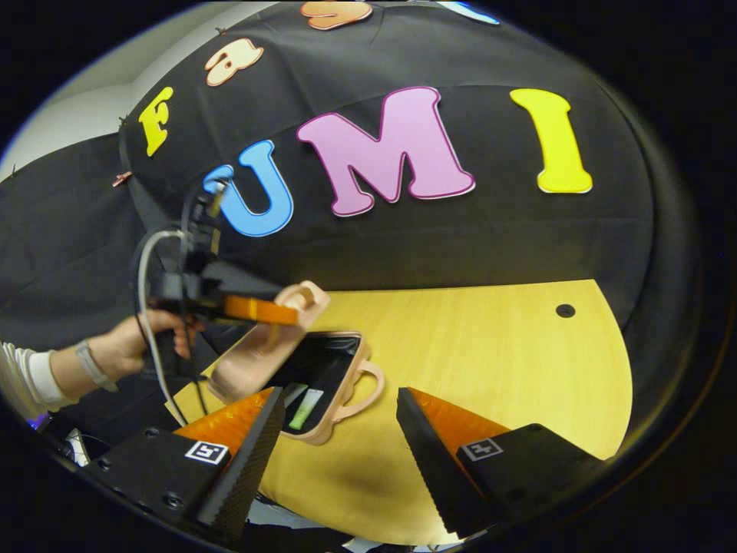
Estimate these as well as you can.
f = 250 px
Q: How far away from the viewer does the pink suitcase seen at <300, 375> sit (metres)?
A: Around 0.551 m.
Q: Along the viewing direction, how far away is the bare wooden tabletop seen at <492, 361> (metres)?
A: Roughly 0.451 m.
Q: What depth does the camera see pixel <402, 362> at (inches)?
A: It's 21.0 in away.
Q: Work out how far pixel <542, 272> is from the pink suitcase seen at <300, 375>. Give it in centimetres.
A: The distance is about 72.9 cm.
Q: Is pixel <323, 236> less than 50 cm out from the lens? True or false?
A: false
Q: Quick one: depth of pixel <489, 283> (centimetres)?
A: That's 65.6 cm.
